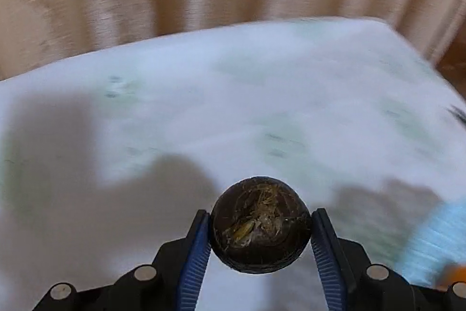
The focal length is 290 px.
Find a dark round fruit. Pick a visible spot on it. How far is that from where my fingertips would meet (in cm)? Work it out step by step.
Where the fingertips would meet: at (260, 218), depth ≈ 13.1 cm
Dark round fruit: at (260, 225), depth ≈ 11.0 cm
Ahead = object depth - fingertip depth = 11.0 - 13.1 = -2.1 cm
Right of the fingertips ≈ 0.0 cm
Down from the fingertips ≈ -0.3 cm
Total distance = √(ahead² + right² + down²) = √((-2.1)² + 0.0² + (-0.3)²) = 2.1 cm
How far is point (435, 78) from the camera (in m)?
0.344
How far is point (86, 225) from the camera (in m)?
0.164
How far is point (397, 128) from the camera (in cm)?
26.8
